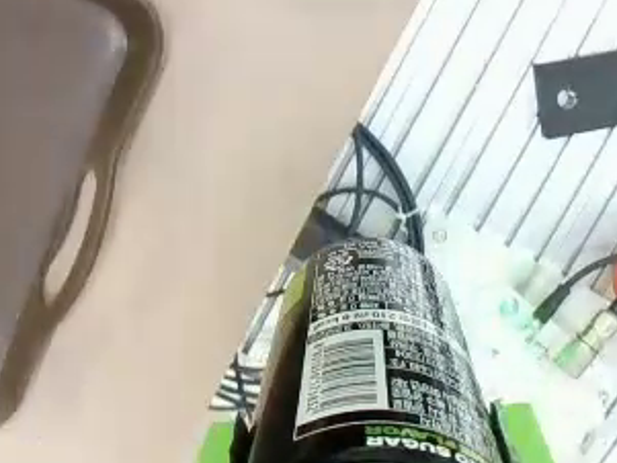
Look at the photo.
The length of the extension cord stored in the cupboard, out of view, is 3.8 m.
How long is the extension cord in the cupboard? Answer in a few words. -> It is 3.8 m long.
How much is the distance from the surface at (226, 461) to the surface at (265, 130)? -> approx. 29.4 cm
Along the viewing direction, how far away is the can seen at (376, 441)? -> approx. 10.8 cm
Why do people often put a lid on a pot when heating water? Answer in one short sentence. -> A lid keeps heat in, so the water boils faster.
Checking: how far is the can seen at (376, 441) from the surface at (193, 318)? -> approx. 33.9 cm
How far back from the lens is the surface at (187, 314)? -> approx. 43.5 cm
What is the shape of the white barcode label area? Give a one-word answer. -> Rectangular
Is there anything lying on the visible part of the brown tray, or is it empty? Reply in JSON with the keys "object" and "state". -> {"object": "brown tray", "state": "empty"}
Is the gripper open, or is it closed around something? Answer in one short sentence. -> The gripper is closed around a dark can.
